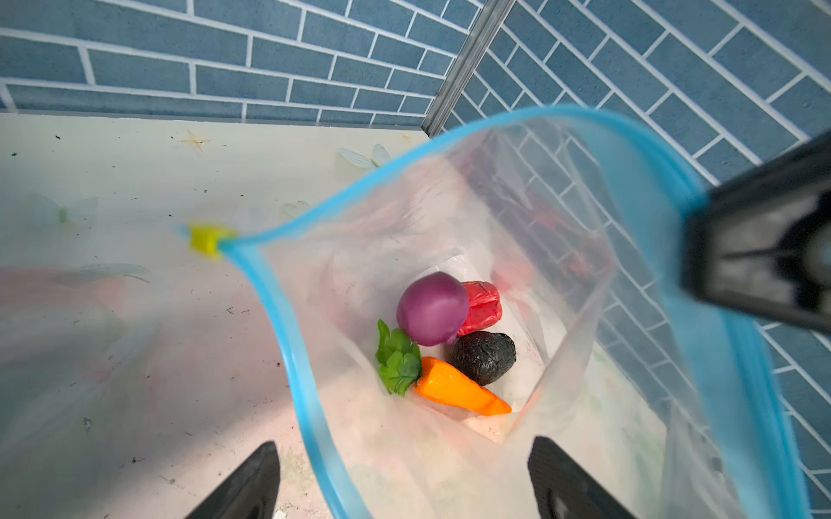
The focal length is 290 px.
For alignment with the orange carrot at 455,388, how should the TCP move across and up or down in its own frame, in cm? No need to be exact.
5cm to the right, 12cm down.

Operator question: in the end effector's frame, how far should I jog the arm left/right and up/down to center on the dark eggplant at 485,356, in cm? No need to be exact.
9cm to the right, 12cm down.

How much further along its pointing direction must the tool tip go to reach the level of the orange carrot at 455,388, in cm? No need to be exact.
14cm.

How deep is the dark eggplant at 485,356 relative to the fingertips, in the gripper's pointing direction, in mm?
181mm.

